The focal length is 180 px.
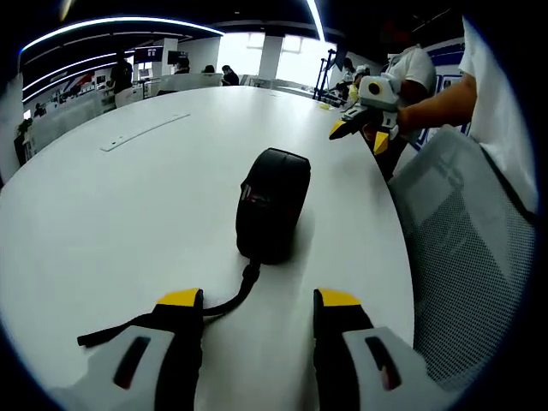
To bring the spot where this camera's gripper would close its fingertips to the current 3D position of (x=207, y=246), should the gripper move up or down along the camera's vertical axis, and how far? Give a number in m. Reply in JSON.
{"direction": "up", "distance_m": 0.024}

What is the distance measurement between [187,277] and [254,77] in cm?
597.2

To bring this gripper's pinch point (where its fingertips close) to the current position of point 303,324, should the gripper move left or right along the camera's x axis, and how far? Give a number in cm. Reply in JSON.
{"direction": "right", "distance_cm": 2.5}

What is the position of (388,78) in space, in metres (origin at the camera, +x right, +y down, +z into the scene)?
(0.227, -0.245, 0.213)

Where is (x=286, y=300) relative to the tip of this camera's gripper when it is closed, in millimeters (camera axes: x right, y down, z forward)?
(12, 16, 16)

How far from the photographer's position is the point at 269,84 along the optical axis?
437.2cm

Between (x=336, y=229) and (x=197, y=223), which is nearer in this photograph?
(x=197, y=223)

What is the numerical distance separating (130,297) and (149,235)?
67 mm

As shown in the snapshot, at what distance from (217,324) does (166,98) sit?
3.349ft

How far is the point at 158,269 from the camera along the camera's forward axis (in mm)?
129

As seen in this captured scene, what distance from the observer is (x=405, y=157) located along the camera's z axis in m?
1.738

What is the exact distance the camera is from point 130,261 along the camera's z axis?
12.5cm

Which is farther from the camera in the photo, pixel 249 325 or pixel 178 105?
pixel 178 105

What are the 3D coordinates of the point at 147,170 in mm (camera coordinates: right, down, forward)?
(-181, -58, 227)

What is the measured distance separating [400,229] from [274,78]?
5.928 m

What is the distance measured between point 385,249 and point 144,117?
27.65 inches

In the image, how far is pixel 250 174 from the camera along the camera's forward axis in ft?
0.400

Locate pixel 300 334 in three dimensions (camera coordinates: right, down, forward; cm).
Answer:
(2.6, 9.5, 11.1)

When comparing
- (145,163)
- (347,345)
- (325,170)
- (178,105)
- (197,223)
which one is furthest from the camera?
(178,105)

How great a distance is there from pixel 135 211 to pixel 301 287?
0.192 metres

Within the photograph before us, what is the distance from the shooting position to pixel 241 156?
296 millimetres

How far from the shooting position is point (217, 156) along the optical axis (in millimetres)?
286

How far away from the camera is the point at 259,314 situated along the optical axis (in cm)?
12.0

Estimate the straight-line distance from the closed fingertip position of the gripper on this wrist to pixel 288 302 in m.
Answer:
0.026

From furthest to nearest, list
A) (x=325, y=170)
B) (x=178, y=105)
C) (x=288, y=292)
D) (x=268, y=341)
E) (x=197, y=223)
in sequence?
(x=178, y=105) → (x=325, y=170) → (x=197, y=223) → (x=288, y=292) → (x=268, y=341)

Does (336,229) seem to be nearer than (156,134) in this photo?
Yes

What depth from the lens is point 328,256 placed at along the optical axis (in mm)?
172
